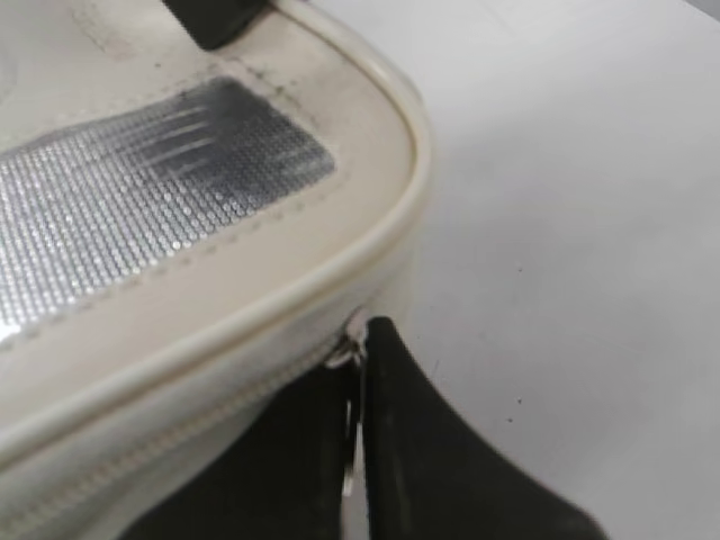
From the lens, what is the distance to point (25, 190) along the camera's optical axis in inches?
3.64

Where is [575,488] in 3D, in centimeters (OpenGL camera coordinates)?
(7.9, -8.9, -20.8)

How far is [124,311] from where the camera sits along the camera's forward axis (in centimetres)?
7.4

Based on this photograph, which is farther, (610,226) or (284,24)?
(610,226)

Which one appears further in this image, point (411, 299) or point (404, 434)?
point (411, 299)

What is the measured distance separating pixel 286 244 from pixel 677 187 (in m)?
0.259

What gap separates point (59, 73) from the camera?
115mm

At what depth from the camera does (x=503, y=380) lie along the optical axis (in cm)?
23.2

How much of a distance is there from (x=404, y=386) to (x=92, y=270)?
5.0cm

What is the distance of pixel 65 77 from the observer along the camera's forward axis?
114 mm

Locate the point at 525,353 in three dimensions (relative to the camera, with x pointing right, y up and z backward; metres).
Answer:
(0.070, -0.045, -0.237)

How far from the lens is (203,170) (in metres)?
0.091

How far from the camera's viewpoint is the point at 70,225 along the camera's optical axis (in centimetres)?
8.6

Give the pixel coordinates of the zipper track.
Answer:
[192,432]

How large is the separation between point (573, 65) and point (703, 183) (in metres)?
0.102

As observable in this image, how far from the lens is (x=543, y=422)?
0.221 m

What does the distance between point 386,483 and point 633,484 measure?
0.182 m

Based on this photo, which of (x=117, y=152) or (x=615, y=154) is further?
(x=615, y=154)
